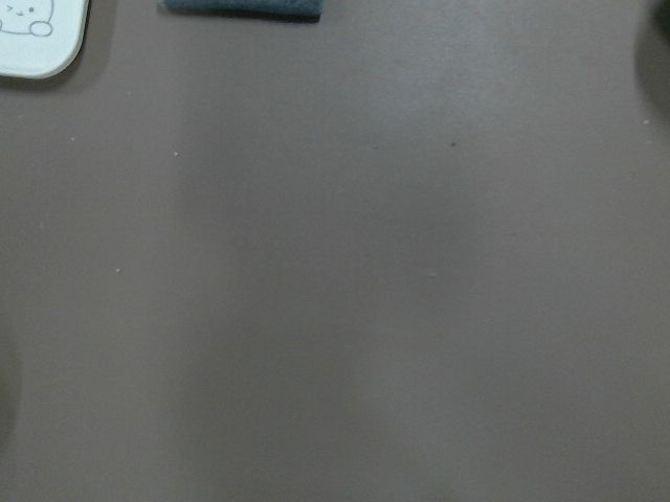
Operator: Estimate depth: point (544, 55). (Unit: metres) Tell me briefly.
Robot: 0.342 m or so.
Operator: Estimate depth: point (408, 380). (Unit: metres) Tell me briefly.
Robot: 0.336 m or so.
Operator: Estimate depth: point (444, 158). (Unit: metres) Tell me briefly.
Robot: 0.342 m or so.
Operator: Estimate depth: point (442, 63). (Unit: metres) Tell me briefly.
Robot: 0.346 m or so.
Operator: Estimate depth: point (127, 486). (Unit: metres) Tell me briefly.
Robot: 0.346 m or so.
